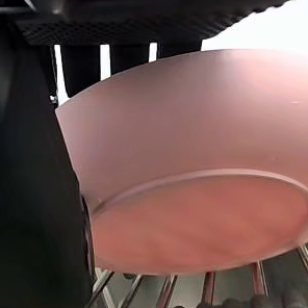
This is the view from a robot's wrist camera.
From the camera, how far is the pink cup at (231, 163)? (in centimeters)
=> Somewhere near 9.8 centimeters.
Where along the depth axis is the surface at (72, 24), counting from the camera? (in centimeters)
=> Looks like 6.6 centimeters.
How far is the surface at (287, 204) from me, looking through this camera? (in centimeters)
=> That's 11.2 centimeters.
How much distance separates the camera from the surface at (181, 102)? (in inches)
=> The surface at (181, 102) sits about 3.7 inches away.
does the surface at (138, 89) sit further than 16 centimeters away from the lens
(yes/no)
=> no
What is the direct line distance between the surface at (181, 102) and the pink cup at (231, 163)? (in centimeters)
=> Somewhere around 2.3 centimeters.
